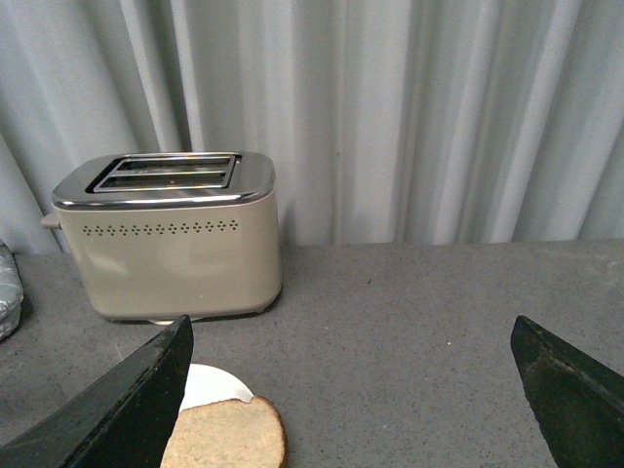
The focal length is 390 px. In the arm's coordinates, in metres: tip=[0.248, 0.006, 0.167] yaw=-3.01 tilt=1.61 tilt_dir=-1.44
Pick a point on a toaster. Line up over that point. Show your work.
Toaster: pixel (170, 231)
Where the gripper would land: below the picture
Offset right in the picture: about -0.170 m
Offset up in the picture: about 0.306 m
Picture right, in the arm's axes = (cos(yaw), sin(yaw)) = (cos(-3.01), sin(-3.01)) = (-0.991, -0.131)
Picture up, in the arm's axes = (-sin(yaw), cos(yaw)) = (0.131, -0.991)
Move = offset right * picture right + offset up * picture up = -0.170 * (-0.991, -0.131) + 0.306 * (0.131, -0.991) = (0.209, -0.281) m
New position = tip + move = (0.248, 0.006) + (0.209, -0.281) = (0.457, -0.275) m
Distance to move = sqrt(0.209^2 + (-0.281)^2) = 0.350 m
Already lined up (within 0.02 m)? 0.350 >= 0.02, so no
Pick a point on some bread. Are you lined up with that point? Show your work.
Bread: pixel (230, 433)
Where the gripper would land: below the picture
Offset right in the picture: about -0.091 m
Offset up in the picture: about 0.151 m
Picture right, in the arm's axes = (cos(yaw), sin(yaw)) = (cos(-3.01), sin(-3.01)) = (-0.991, -0.131)
Picture up, in the arm's axes = (-sin(yaw), cos(yaw)) = (0.131, -0.991)
Move = offset right * picture right + offset up * picture up = -0.091 * (-0.991, -0.131) + 0.151 * (0.131, -0.991) = (0.110, -0.138) m
New position = tip + move = (0.248, 0.006) + (0.110, -0.138) = (0.358, -0.132) m
Distance to move = sqrt(0.110^2 + (-0.138)^2) = 0.176 m
Lined up (within 0.02 m)? 0.176 >= 0.02, so no
